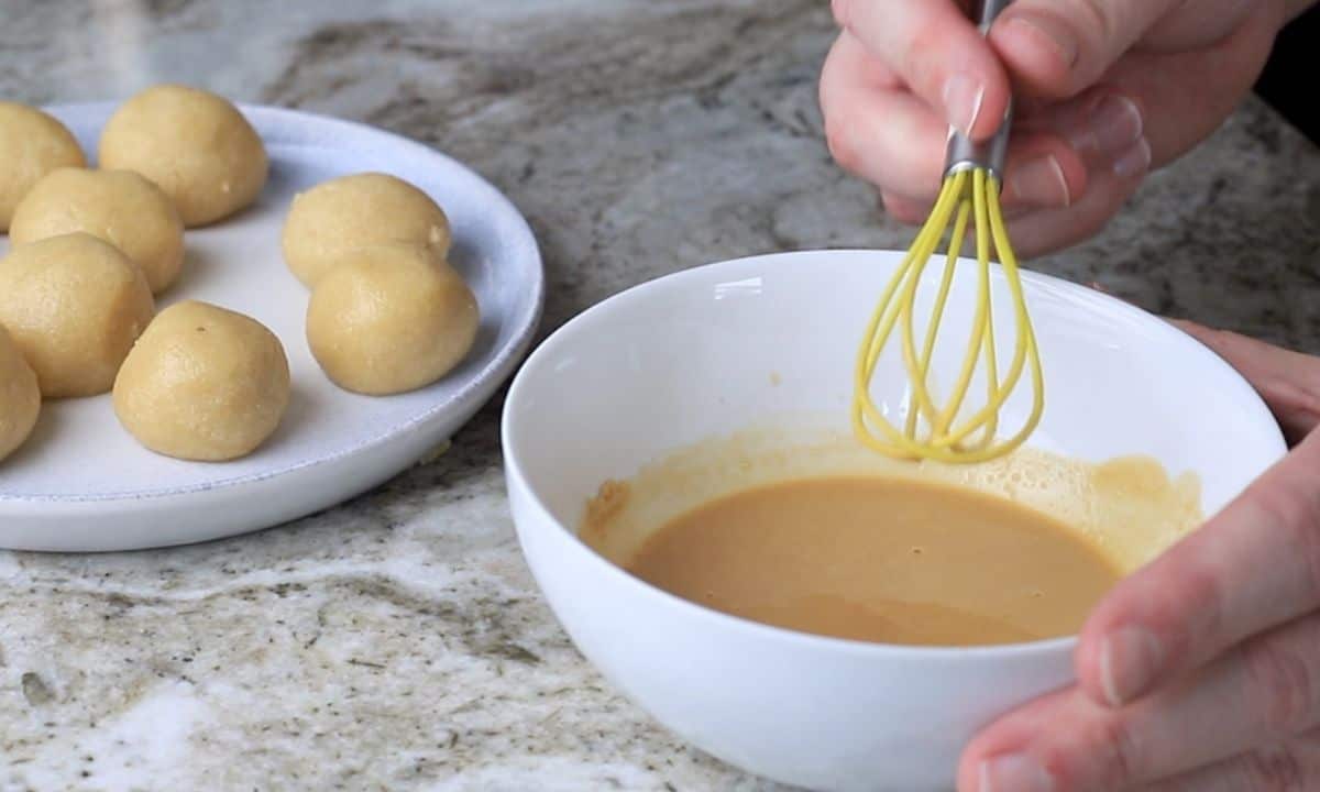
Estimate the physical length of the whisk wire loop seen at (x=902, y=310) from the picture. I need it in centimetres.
6.3
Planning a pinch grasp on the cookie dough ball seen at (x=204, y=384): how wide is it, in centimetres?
3.8
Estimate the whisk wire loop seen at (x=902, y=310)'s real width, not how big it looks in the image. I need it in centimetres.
3.7
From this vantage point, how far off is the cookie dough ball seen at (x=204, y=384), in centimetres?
54.6
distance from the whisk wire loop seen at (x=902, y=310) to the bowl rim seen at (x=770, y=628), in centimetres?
11.8
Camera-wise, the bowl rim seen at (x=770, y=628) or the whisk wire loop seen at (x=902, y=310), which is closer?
bowl rim
